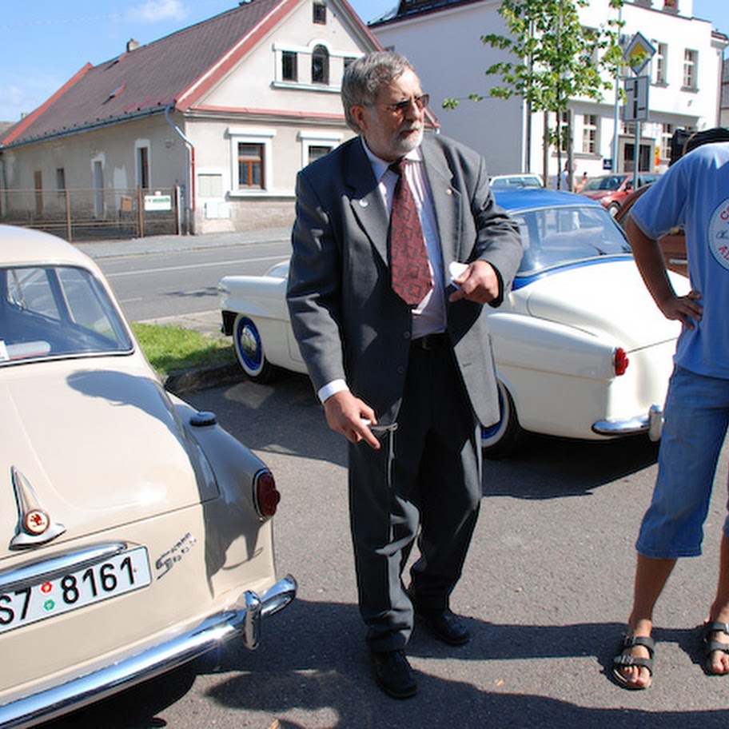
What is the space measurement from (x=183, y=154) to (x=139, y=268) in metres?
9.80

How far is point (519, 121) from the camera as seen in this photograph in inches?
1316

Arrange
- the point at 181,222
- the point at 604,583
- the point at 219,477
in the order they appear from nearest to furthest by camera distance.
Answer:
the point at 219,477 < the point at 604,583 < the point at 181,222

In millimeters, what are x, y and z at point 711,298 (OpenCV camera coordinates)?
(1156, -220, 2650)

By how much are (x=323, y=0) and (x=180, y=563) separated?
97.1 ft

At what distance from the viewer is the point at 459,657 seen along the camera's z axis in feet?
9.84

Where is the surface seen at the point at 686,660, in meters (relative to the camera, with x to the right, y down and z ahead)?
(1.18, 1.09, 2.92)

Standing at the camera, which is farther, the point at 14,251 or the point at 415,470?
the point at 14,251

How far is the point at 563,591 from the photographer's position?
11.3 ft

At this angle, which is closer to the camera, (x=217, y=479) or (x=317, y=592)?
(x=217, y=479)

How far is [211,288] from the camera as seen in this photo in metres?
13.2

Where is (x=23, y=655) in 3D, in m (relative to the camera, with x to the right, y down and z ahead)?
(-0.98, 0.84, 2.29)

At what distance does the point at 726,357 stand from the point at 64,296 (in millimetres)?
2755

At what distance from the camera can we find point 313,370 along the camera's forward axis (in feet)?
8.60

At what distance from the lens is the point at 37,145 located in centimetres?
3638

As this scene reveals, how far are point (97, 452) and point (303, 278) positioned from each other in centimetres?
92

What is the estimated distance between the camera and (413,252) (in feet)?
8.73

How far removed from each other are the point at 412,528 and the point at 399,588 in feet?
0.72

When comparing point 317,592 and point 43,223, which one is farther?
point 43,223

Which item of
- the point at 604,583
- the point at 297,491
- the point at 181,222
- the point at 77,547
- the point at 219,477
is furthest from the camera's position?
the point at 181,222

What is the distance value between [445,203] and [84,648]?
184 cm

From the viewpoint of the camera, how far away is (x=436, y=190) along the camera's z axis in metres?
2.74

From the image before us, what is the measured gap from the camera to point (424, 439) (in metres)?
2.85
